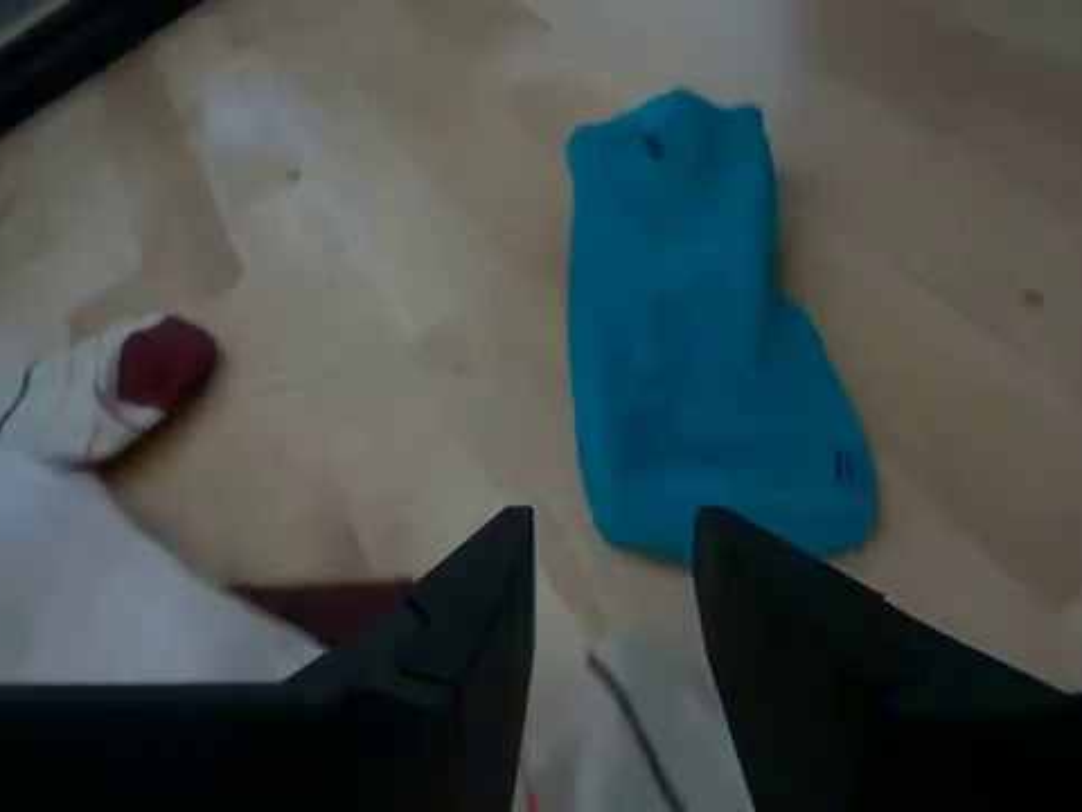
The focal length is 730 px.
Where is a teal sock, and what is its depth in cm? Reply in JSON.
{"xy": [706, 440], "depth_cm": 19.1}
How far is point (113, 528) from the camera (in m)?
0.190
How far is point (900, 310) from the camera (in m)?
0.204
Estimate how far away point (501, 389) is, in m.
0.235
